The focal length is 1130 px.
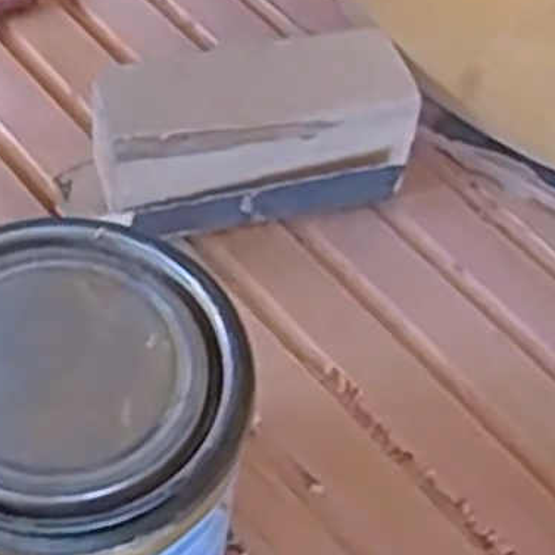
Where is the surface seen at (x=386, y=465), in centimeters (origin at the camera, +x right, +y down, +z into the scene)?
(3.4, 5.9, 35.5)

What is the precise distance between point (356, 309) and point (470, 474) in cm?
6.9

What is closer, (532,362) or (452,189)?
(532,362)

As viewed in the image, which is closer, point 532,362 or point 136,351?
point 136,351

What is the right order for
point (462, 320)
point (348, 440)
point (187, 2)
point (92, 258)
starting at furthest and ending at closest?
point (187, 2) > point (462, 320) > point (348, 440) > point (92, 258)

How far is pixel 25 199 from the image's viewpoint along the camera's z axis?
403mm

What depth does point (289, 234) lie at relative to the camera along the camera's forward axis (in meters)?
0.40

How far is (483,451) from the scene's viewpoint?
36.3 cm

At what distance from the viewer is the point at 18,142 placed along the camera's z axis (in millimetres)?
418

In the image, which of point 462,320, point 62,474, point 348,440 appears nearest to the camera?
point 62,474

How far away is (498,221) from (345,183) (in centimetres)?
6.5

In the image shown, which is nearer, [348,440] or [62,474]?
[62,474]

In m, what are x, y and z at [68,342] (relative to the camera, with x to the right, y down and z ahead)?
(-0.045, 0.014, 0.243)

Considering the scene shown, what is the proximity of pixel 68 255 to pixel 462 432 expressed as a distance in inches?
6.40

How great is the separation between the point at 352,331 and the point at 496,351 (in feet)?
0.16

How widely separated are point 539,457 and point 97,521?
188 mm

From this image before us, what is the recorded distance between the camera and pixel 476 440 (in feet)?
1.20

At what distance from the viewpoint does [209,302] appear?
0.830 ft

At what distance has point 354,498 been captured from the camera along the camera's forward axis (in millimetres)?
347

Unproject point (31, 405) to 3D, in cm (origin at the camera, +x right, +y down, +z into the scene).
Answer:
(-5.1, 2.7, 23.2)

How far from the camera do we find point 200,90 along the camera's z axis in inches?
14.86

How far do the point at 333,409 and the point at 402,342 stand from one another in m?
0.04

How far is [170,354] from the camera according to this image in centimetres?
24.3
